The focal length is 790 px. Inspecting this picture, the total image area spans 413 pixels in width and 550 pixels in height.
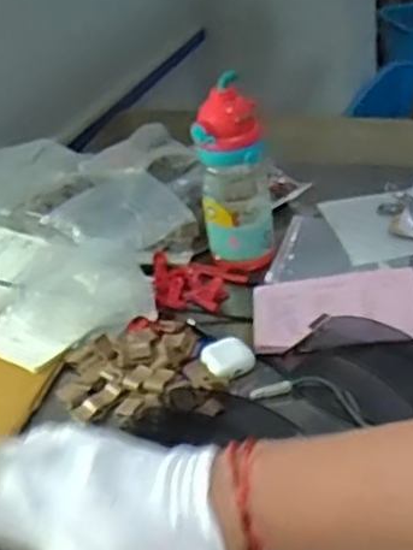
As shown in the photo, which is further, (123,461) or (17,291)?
(17,291)

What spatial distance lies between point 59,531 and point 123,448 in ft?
0.21

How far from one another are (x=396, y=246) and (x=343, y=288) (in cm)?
9.3

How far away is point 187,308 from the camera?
858 millimetres

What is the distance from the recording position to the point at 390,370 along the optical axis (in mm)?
711

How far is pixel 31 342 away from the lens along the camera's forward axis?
817 mm

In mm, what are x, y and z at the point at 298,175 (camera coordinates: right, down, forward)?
(119, -129, 1021)

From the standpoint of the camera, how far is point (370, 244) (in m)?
0.90

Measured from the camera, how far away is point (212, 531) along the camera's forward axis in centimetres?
36.0

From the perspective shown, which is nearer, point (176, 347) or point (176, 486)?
point (176, 486)

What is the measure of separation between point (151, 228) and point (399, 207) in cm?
30.5

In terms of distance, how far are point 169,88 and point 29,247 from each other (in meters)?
0.96

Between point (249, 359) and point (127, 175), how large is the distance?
1.111 ft

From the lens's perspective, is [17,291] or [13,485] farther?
[17,291]

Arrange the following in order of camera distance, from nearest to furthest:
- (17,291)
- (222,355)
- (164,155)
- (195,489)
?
(195,489)
(222,355)
(17,291)
(164,155)

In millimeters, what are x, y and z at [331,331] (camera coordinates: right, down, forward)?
(121, 55, 764)

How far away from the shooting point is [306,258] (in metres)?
0.92

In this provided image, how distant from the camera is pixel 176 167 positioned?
988mm

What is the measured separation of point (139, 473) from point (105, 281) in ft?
1.57

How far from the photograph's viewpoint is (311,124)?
1.72 metres

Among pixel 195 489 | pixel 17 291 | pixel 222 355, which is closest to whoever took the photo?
pixel 195 489

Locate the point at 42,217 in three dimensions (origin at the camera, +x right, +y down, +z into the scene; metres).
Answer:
(-0.191, -0.068, 0.934)

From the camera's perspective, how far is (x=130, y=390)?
29.04 inches
